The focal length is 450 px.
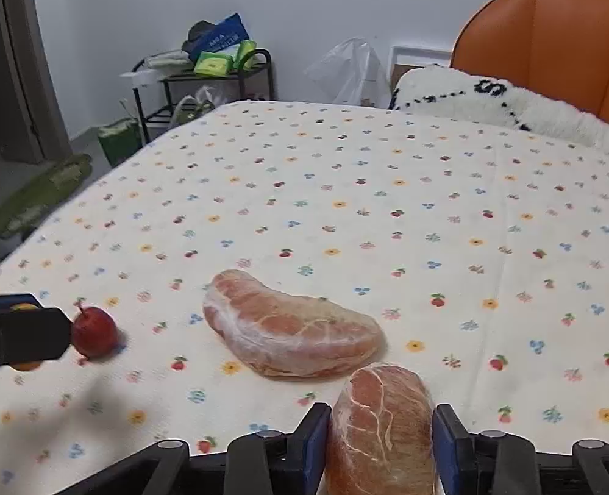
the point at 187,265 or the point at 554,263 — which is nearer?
the point at 554,263

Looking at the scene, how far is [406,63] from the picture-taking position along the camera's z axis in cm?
149.7

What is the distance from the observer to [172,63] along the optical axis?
1742 mm

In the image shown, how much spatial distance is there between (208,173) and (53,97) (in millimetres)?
2486

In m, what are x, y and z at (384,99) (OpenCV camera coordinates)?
(0.259, -0.516, 1.504)

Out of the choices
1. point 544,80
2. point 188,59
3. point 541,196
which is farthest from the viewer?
point 188,59

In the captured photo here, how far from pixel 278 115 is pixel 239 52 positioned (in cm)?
140.7

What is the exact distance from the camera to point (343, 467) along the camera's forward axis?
4.45 inches

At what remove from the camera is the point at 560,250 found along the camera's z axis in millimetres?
228

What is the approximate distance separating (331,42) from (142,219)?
5.044 ft

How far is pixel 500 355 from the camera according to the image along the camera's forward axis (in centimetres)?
17.7

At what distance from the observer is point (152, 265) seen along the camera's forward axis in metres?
0.26

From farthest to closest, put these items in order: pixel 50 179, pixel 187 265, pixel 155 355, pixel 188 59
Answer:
pixel 50 179
pixel 188 59
pixel 187 265
pixel 155 355

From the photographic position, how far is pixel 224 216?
11.46 inches

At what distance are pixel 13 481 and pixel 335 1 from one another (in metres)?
1.71

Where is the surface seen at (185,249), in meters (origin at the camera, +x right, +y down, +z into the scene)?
(-0.071, 0.000, 0.266)

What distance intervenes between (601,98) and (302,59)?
4.394 ft

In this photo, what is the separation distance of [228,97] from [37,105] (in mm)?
1404

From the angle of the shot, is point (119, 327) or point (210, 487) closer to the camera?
point (210, 487)

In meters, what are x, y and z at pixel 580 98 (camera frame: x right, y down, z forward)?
(0.413, -0.248, 0.587)

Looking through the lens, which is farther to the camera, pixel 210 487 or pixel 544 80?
pixel 544 80

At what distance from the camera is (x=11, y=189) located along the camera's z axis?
228.8 centimetres

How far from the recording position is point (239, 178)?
0.33 m
